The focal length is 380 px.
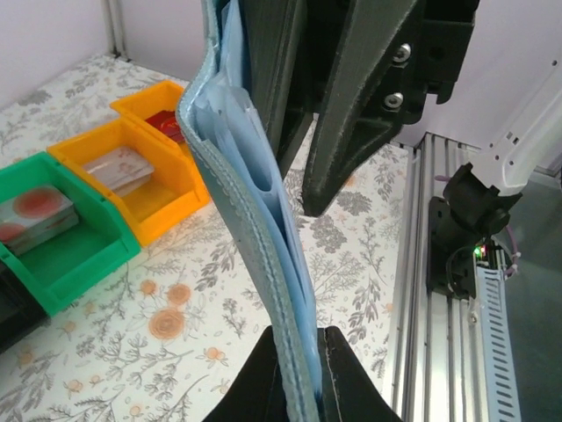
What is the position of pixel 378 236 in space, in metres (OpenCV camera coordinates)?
(0.156, 0.040, 0.598)

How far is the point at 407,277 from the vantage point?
550mm

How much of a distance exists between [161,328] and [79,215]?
19.9cm

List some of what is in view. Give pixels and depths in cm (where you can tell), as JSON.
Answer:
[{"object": "green bin", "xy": [90, 251]}, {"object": "orange bin", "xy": [160, 198]}, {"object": "card holder", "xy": [240, 194], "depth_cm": 7.2}]

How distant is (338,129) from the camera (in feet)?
0.367

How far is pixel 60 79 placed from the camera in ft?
2.454

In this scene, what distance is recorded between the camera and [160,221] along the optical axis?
1.651 feet

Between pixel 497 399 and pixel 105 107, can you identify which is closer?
pixel 497 399

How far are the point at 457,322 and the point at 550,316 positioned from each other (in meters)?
0.154

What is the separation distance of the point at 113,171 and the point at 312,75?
1.500 ft

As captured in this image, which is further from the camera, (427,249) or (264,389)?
(427,249)

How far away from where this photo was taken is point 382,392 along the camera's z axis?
1.422ft

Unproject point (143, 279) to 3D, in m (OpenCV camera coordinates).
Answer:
(-0.174, 0.086, 0.488)

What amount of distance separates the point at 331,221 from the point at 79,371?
1.262ft

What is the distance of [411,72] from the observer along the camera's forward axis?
0.143 metres

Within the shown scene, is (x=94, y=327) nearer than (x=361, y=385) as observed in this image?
No

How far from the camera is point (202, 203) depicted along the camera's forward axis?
0.557 meters

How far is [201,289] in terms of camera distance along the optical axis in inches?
19.28
